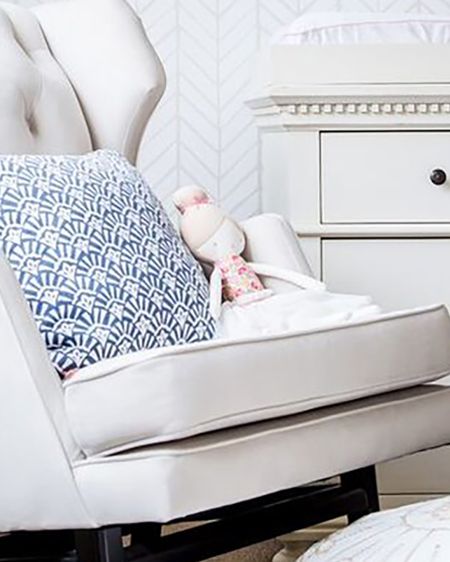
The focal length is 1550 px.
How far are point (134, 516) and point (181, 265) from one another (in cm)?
55

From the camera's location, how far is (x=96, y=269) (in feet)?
6.71

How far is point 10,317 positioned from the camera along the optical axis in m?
1.78

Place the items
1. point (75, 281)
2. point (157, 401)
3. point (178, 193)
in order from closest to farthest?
point (157, 401), point (75, 281), point (178, 193)

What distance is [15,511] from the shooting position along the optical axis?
5.89ft

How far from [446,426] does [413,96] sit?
2.27 feet

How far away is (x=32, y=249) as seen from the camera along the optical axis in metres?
2.02

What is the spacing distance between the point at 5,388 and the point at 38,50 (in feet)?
2.97

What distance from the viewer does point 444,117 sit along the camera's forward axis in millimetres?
2652

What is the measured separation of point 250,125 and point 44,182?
1.10m

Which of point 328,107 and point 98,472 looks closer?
point 98,472

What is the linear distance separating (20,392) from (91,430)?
98 millimetres

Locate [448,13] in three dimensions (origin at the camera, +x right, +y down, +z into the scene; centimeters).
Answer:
(45, -54, 311)

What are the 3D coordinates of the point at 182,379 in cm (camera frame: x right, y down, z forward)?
(-5, 11, 172)

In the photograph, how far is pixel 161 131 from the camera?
10.4 feet

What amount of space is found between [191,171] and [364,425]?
127 cm

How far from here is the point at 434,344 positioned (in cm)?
211

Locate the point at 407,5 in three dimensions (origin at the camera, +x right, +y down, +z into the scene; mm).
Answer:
(378, -568, 3179)

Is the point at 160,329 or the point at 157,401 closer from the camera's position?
the point at 157,401

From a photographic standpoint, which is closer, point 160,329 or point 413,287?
point 160,329

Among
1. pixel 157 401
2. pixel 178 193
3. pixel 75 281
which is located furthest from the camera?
pixel 178 193

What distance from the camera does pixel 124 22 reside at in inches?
100

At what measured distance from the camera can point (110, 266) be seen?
2064 millimetres
